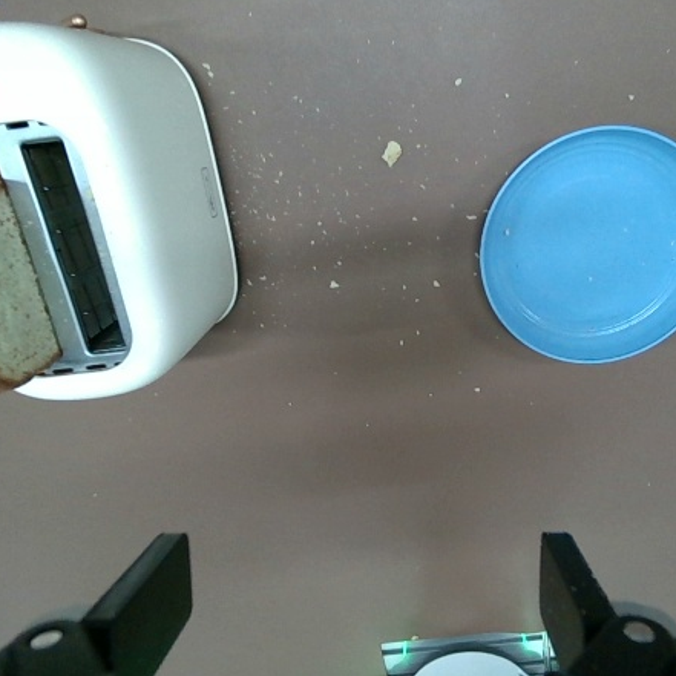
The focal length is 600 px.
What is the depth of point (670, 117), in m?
0.47
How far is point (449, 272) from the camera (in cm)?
51.5
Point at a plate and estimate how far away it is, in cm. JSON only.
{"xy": [603, 236], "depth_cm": 49.9}
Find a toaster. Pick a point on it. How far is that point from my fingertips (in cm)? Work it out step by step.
Where the fingertips would meet: at (368, 545), depth ≈ 16.4 cm
Toaster: at (88, 118), depth ≈ 32.2 cm
Forward = object depth - fingertip depth = 32.2 - 16.4 = 15.8 cm
Right of the fingertips ≈ -16.3 cm
Down from the fingertips ≈ -17.3 cm
Straight-line distance = √(forward² + right² + down²) = √(15.8² + (-16.3)² + (-17.3)²) = 28.5 cm
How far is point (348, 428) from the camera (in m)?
0.57
